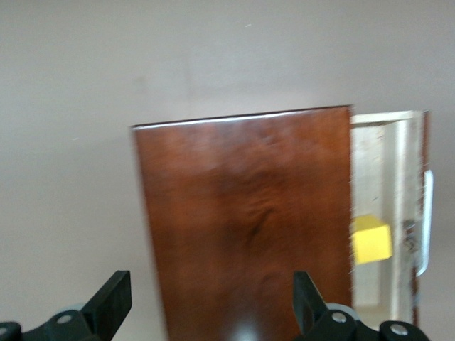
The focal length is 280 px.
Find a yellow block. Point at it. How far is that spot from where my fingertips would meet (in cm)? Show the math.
Where the fingertips would meet: at (212, 277), depth ≈ 16.4 cm
Yellow block: at (371, 239), depth ≈ 38.2 cm
Ahead = object depth - fingertip depth = 38.2 - 16.4 = 21.8 cm
Right of the fingertips ≈ 20.8 cm
Down from the fingertips ≈ 3.0 cm
Straight-line distance = √(ahead² + right² + down²) = √(21.8² + 20.8² + 3.0²) = 30.3 cm
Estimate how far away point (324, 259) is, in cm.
34.5
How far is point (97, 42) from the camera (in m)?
0.504
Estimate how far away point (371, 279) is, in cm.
47.6
